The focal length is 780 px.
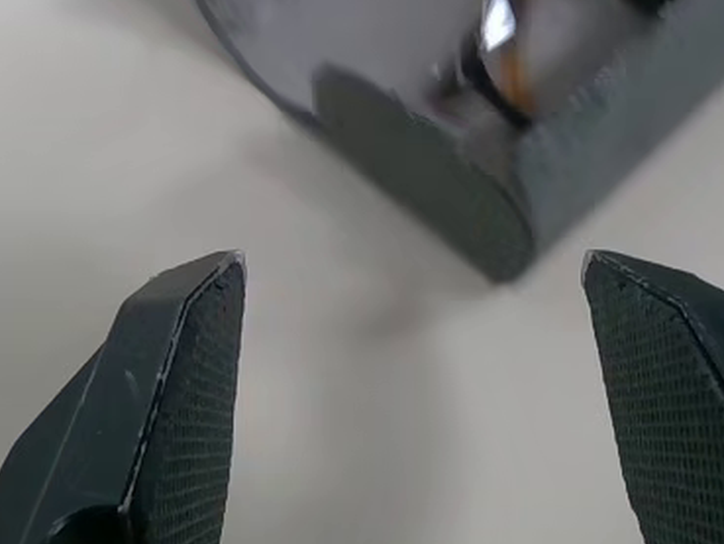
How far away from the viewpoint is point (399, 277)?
0.15m

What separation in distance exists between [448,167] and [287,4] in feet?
0.23

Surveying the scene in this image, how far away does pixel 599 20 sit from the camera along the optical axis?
7.31 inches

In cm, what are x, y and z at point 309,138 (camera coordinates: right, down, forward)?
(-1.2, -3.0, 17.1)

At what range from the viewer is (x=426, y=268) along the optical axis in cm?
15.6

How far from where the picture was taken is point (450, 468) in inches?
5.12

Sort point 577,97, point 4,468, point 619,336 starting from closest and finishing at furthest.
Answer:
point 4,468, point 619,336, point 577,97

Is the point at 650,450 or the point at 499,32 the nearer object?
the point at 650,450

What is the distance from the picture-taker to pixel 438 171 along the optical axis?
0.471 feet

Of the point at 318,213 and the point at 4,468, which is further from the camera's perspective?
the point at 318,213

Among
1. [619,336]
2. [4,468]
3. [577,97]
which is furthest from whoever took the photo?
[577,97]

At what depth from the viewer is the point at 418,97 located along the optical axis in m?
0.18

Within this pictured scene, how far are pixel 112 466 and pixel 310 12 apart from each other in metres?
0.14

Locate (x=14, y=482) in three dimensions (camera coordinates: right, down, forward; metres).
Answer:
(-0.028, 0.017, 0.062)

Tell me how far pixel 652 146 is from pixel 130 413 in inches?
4.77

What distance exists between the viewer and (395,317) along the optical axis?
0.15m

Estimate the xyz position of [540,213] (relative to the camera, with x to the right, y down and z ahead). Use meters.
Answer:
(0.031, -0.010, 0.134)

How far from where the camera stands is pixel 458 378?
5.59 inches

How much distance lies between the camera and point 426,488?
12.8 centimetres

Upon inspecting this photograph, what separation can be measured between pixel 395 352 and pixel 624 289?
5.9cm

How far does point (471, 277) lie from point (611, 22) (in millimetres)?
79

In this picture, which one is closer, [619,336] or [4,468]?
[4,468]
